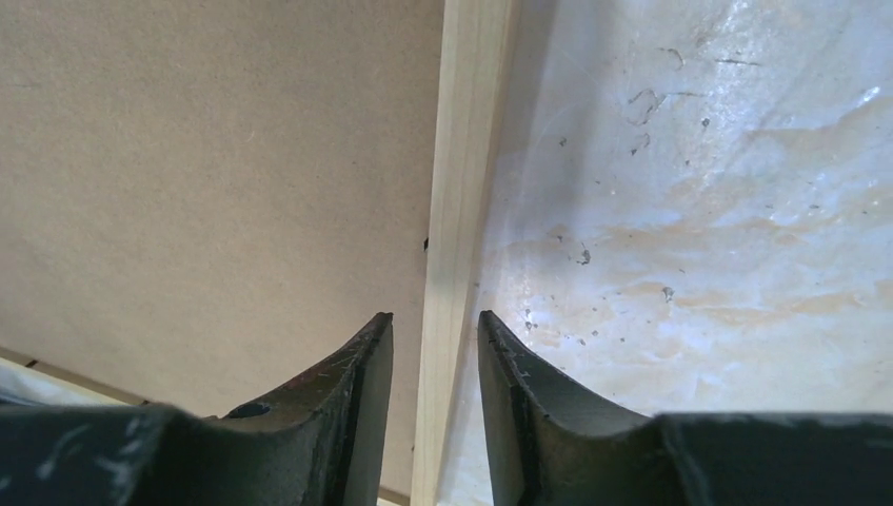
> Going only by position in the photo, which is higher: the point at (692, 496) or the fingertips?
the fingertips
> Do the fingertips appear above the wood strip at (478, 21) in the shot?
no
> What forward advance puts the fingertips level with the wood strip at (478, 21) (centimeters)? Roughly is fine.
3 centimeters
